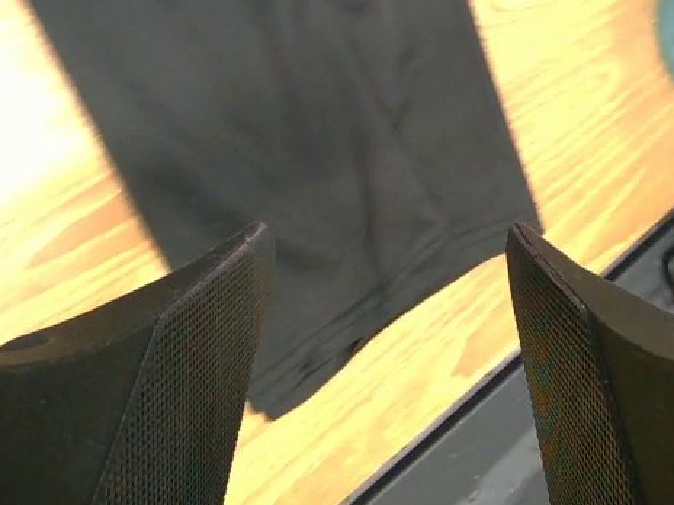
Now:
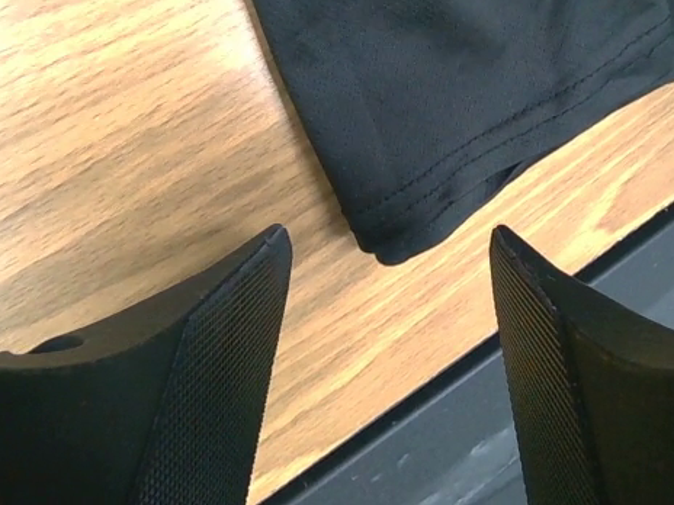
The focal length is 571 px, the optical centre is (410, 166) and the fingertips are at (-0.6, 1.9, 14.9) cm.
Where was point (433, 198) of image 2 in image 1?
[296, 370]
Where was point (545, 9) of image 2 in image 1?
[361, 236]
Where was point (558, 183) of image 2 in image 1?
[409, 345]
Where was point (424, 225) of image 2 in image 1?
[291, 390]
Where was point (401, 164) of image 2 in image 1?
[271, 350]
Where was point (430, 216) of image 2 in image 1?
[295, 384]
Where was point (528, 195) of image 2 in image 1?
[384, 357]
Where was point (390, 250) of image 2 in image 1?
[271, 411]
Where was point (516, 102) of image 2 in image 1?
[352, 297]
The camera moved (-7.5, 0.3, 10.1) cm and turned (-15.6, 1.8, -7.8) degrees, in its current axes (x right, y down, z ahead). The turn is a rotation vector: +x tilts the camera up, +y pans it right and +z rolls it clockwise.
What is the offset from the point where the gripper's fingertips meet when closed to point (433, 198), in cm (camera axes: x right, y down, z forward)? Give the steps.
In image 1: (296, 370)
Lens distortion: small
Corrected for the turn = (296, 370) rotated by (15.6, -1.8, 7.8) degrees = (269, 190)
Disparity in x = 269 − 433 = -164 px
Pixels from centre = 269 − 410 = -141 px
Depth = (focal length × move right − pixels from centre × move ahead) ÷ disparity = (571 × (-7.5) − (-141) × 10.1) ÷ (-164) = (-4282.5 − (-1424.1)) ÷ (-164) = -2858.4 ÷ (-164) = 17.4 cm
Right of the camera = (x − centre x) × depth ÷ focal length = (433 − 410) × 17.4 ÷ 571 = 0.7 cm
Down from the camera = (y − centre y) × depth ÷ focal length = (198 − 166) × 17.4 ÷ 571 = 1.0 cm
From the fingertips = (right, down, depth) − fingertips = (0.7, 1.0, 17.4) − (-0.6, 1.9, 14.9) = (1.3, -0.9, 2.5) cm
Between the fingers? no
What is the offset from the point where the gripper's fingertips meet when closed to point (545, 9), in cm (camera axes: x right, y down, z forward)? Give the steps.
In image 1: (361, 236)
Lens distortion: small
Corrected for the turn = (361, 236) rotated by (15.6, -1.8, 7.8) degrees = (344, 71)
Disparity in x = 344 − 545 = -201 px
Pixels from centre = 344 − 410 = -66 px
Depth = (focal length × move right − pixels from centre × move ahead) ÷ disparity = (571 × (-7.5) − (-66) × 10.1) ÷ (-201) = (-4282.5 − (-666.6)) ÷ (-201) = -3615.9 ÷ (-201) = 18.0 cm
Right of the camera = (x − centre x) × depth ÷ focal length = (545 − 410) × 18.0 ÷ 571 = 4.3 cm
Down from the camera = (y − centre y) × depth ÷ focal length = (9 − 166) × 18.0 ÷ 571 = -4.9 cm
From the fingertips = (right, down, depth) − fingertips = (4.3, -4.9, 18.0) − (-0.6, 1.9, 14.9) = (4.9, -6.8, 3.1) cm
Between the fingers? no
